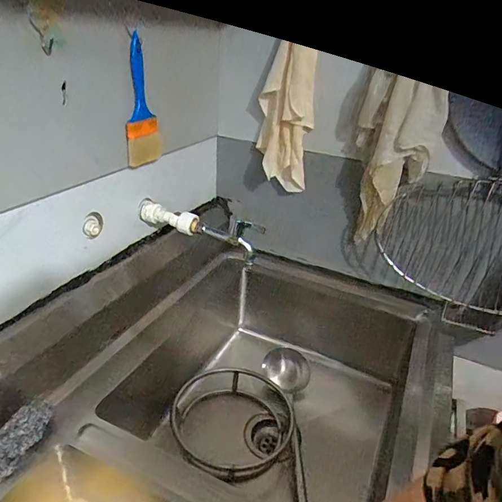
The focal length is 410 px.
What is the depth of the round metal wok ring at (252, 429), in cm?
82.4
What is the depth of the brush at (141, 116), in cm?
66.5
